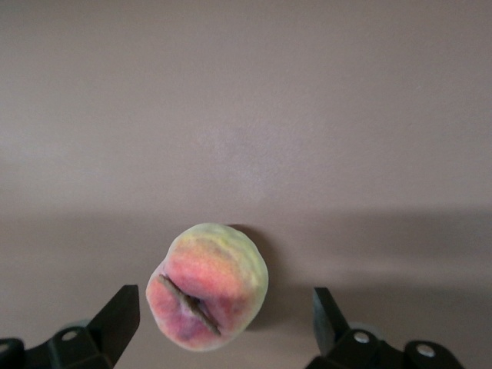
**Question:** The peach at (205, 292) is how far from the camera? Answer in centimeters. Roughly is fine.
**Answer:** Around 17 cm.

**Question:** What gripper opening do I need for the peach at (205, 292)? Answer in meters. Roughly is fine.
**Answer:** Around 0.07 m.

